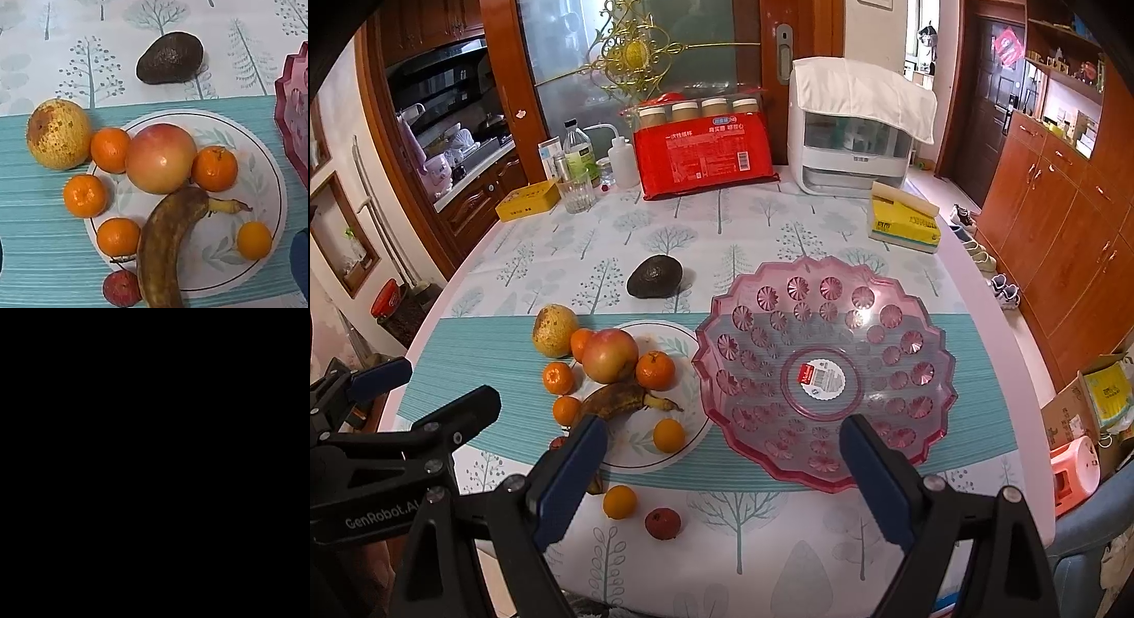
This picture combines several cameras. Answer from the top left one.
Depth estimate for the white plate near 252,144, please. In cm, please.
Maybe 37.5 centimetres.
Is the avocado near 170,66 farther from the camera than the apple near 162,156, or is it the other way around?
The avocado.
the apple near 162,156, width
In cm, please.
It's about 5.9 centimetres across.
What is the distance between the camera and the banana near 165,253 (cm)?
I'd say 27.3 centimetres.
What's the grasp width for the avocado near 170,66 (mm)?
I'd put it at 73 millimetres.
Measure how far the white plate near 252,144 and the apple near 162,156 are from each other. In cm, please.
Looks like 12.3 centimetres.
